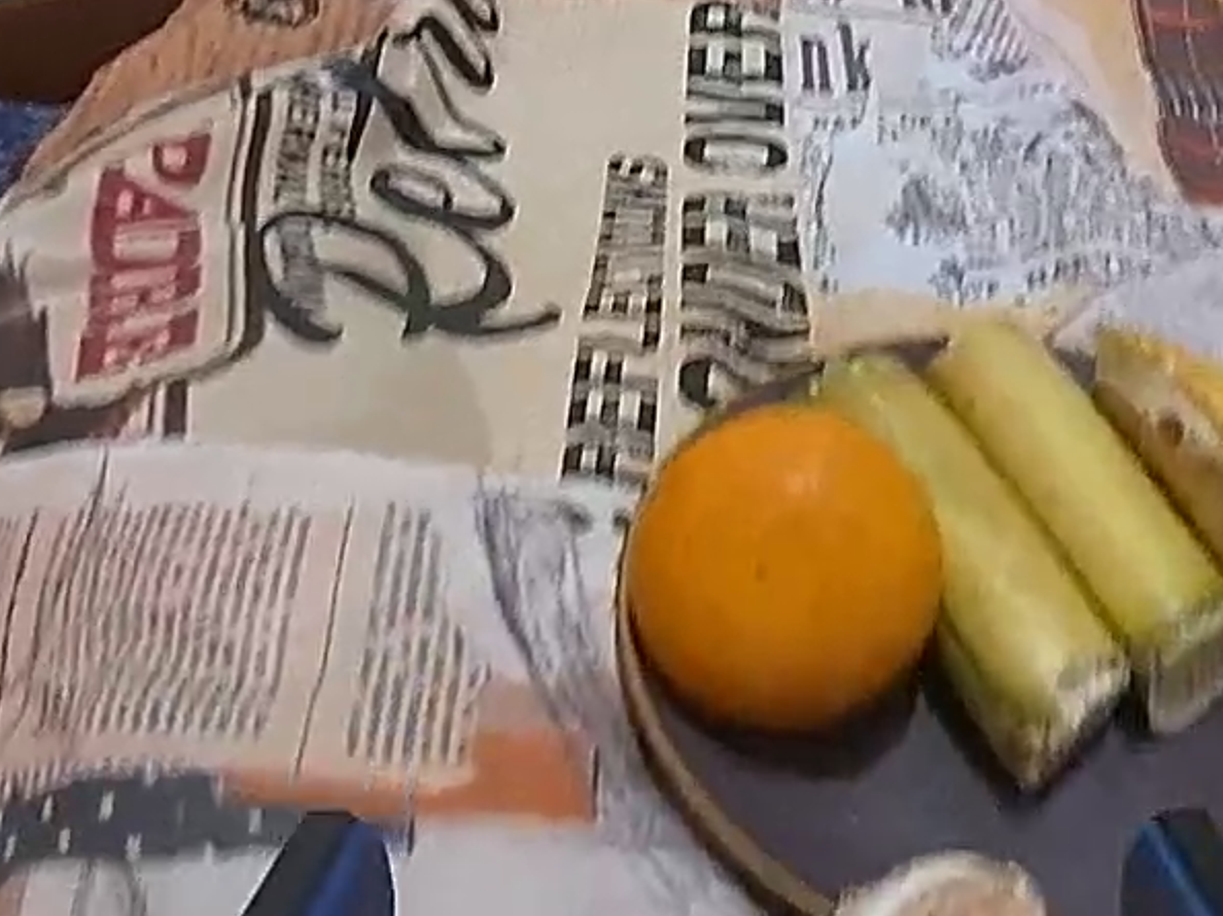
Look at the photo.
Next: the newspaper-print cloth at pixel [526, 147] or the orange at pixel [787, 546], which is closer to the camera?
The orange
